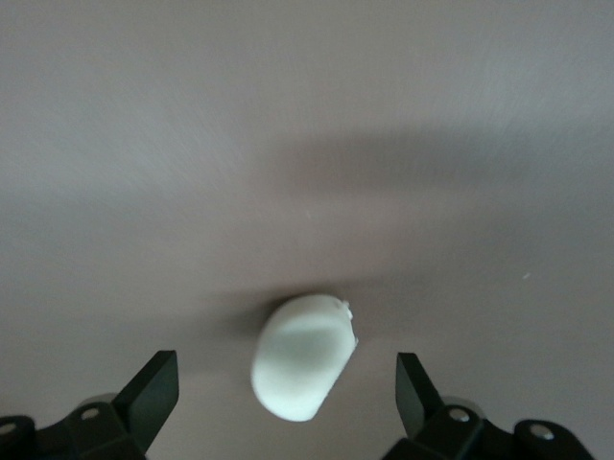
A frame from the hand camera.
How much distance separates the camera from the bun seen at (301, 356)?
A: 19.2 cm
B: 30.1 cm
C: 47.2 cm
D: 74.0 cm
A
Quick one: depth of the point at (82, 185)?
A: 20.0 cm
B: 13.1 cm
A
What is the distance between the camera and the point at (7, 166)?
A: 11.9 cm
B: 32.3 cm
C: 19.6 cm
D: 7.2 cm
C
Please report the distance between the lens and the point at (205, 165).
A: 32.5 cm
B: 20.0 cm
B
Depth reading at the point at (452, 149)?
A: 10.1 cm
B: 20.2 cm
B
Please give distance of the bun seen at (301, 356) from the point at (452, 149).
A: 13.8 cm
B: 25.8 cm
A
